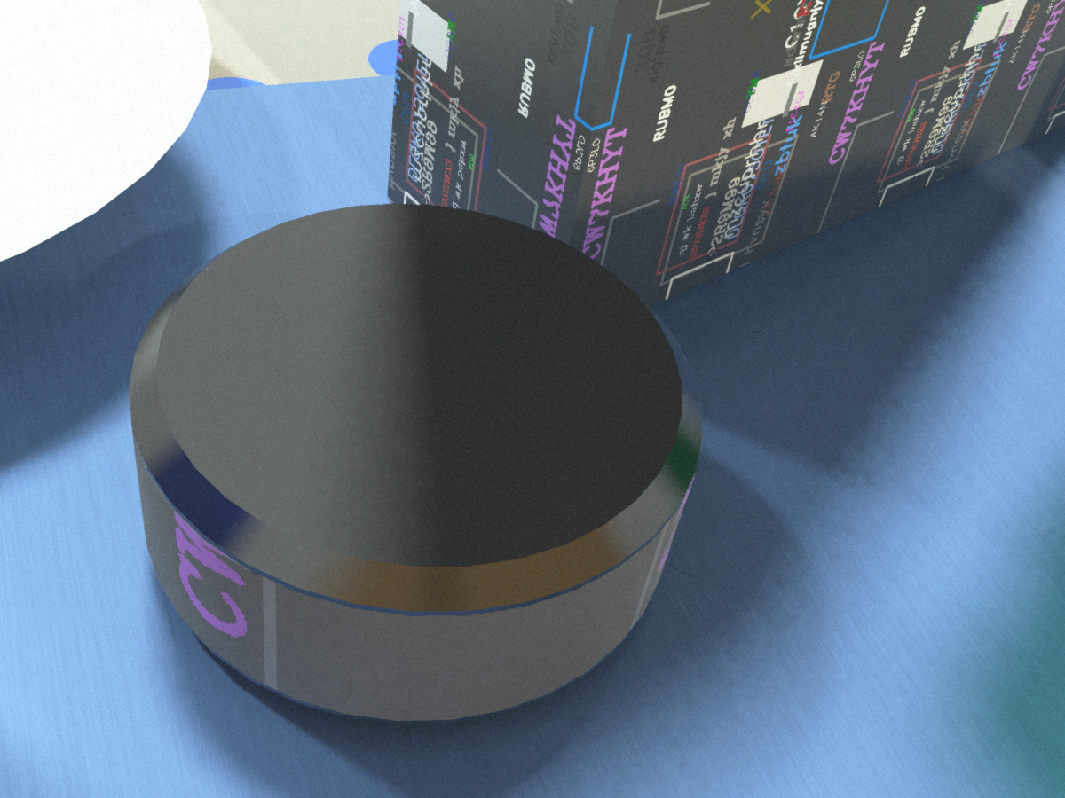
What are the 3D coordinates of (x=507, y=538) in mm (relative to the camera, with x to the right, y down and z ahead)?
(-3, 18, 162)

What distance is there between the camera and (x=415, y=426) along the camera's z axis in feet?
0.57

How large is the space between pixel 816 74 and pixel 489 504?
0.12 meters

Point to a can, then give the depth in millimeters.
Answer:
[410,459], 170 millimeters

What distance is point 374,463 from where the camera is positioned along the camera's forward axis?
0.553 ft

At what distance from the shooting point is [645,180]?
0.23m

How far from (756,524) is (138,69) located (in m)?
0.16

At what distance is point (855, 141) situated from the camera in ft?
0.87

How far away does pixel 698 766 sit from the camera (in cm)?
18.2

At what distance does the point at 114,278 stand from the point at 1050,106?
23.3 cm

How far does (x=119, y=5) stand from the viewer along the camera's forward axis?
0.911 ft

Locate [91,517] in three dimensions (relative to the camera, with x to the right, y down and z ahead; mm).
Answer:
(-70, 19, 199)

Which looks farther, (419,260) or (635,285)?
(635,285)

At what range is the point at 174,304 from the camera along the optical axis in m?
0.19

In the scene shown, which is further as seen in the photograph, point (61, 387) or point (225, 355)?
point (61, 387)

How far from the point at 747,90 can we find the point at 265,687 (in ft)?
0.44

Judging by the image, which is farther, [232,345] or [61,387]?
[61,387]

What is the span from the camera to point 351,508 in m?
0.16
